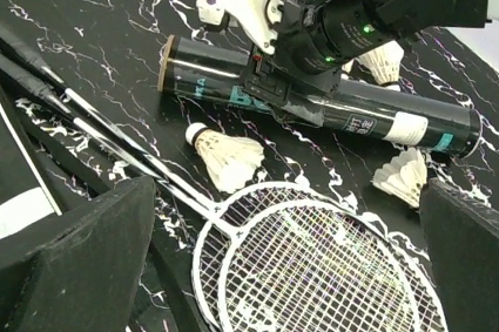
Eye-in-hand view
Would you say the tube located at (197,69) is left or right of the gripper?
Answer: left
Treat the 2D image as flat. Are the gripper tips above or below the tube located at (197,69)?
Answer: below
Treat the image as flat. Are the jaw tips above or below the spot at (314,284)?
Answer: above
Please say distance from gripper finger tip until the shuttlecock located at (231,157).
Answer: approximately 32.8 cm
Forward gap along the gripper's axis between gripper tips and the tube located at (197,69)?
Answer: approximately 29.1 cm
